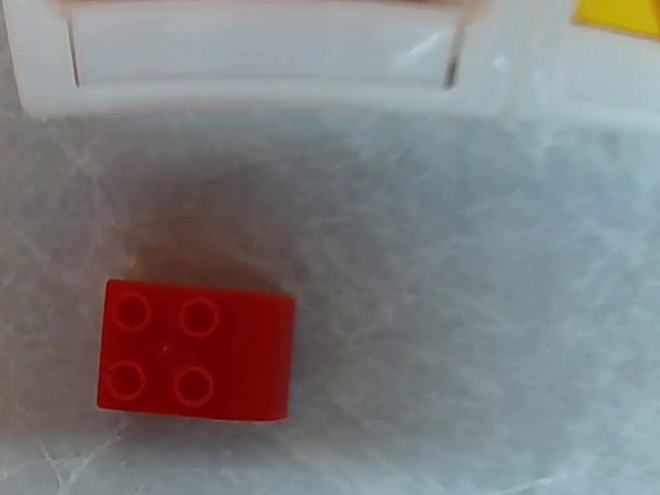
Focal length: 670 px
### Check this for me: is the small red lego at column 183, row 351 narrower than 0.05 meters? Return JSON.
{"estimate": true}

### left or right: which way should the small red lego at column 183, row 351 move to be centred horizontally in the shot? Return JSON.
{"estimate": "right"}

